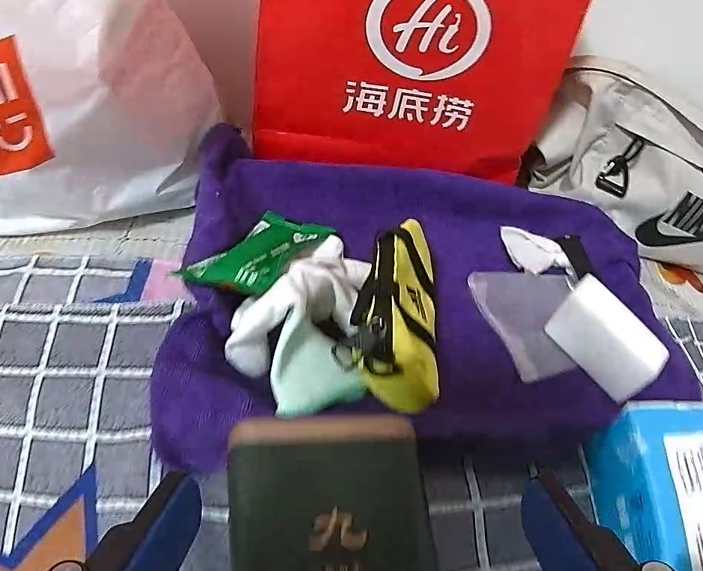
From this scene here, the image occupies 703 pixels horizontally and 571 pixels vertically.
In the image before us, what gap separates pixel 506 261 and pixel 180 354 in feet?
0.83

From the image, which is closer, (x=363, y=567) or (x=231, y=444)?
(x=363, y=567)

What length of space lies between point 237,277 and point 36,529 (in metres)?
0.17

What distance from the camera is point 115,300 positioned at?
10.67 inches

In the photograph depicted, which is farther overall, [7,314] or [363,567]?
[7,314]

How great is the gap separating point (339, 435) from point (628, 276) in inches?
11.78

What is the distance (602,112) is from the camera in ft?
1.13

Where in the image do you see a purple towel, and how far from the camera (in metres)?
(600,237), 0.367 metres

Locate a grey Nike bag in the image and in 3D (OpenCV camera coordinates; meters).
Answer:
(662, 172), at (0.287, -0.117, 0.353)

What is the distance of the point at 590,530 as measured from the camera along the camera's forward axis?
0.07 m

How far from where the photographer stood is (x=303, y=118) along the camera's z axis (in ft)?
1.09

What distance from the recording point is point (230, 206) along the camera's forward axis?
0.970 feet

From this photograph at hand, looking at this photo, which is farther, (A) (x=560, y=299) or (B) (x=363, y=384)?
(A) (x=560, y=299)

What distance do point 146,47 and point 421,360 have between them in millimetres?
237

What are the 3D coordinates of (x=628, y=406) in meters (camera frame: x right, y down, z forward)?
(0.156, 0.063, 0.219)

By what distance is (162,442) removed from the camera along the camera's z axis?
0.648 ft

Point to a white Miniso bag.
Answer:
(17, 45)

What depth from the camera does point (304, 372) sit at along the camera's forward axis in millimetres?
213

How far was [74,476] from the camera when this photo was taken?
0.19 meters

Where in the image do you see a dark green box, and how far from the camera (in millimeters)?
(336, 566), 140 millimeters

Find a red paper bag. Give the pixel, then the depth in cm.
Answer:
(414, 22), 27.5 cm

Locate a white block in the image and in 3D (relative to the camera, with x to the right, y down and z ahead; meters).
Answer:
(605, 341), at (0.165, 0.031, 0.265)

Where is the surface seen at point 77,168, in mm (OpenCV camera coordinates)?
(-172, -80, 249)
